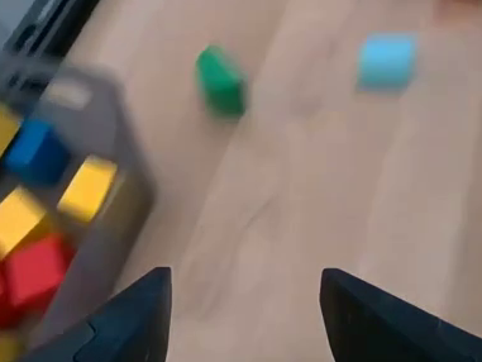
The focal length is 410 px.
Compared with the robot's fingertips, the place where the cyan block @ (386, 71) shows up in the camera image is higher.
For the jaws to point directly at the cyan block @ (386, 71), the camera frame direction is up.
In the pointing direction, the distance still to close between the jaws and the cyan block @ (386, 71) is 17.3 centimetres.
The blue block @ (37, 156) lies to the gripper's left.
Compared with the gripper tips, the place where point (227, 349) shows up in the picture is lower.
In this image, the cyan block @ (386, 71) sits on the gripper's right.
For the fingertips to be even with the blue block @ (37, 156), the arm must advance 15.9 centimetres.
